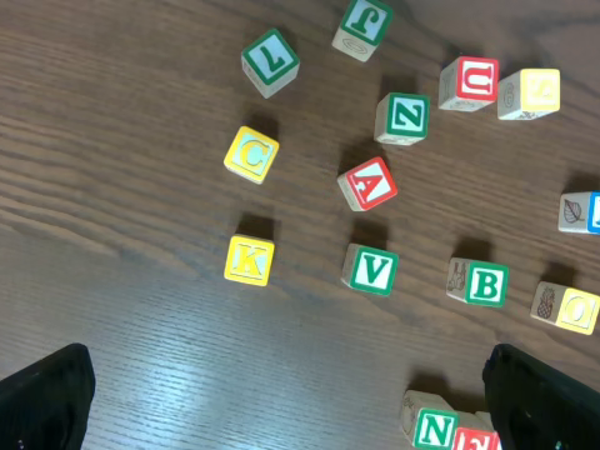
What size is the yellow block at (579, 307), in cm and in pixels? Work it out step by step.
Real size ≈ 3.0 cm
Opposite edges: (573, 331), (584, 291)
Apparent size = √((584 − 573)² + (331 − 291)²) = 41 px
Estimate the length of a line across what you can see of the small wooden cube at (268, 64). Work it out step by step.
Real size ≈ 3.4 cm
Opposite edges: (250, 78), (290, 48)
Apparent size = √((290 − 250)² + (78 − 48)²) = 50 px
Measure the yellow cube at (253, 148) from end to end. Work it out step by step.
Real size ≈ 3.1 cm
Opposite edges: (241, 175), (261, 134)
Apparent size = √((261 − 241)² + (175 − 134)²) = 46 px
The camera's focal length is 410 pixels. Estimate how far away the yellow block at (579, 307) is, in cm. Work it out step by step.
Distance from the camera = focal length × real size / apparent size = 410 × 3.0 / 41 = 30.0 cm
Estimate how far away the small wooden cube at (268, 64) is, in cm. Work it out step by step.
Distance from the camera = focal length × real size / apparent size = 410 × 3.4 / 50 = 27.9 cm
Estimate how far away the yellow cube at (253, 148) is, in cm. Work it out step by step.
Distance from the camera = focal length × real size / apparent size = 410 × 3.1 / 46 = 27.6 cm
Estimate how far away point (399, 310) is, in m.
0.317
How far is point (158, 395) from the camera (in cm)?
30.5
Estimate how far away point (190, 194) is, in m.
0.304
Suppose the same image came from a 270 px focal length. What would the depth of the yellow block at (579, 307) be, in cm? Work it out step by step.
Distance from the camera = focal length × real size / apparent size = 270 × 3.0 / 41 = 19.8 cm
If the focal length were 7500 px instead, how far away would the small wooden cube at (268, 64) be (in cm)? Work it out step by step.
Distance from the camera = focal length × real size / apparent size = 7500 × 3.4 / 50 = 510.0 cm
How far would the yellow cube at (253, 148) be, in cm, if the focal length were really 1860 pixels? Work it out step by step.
Distance from the camera = focal length × real size / apparent size = 1860 × 3.1 / 46 = 125.3 cm
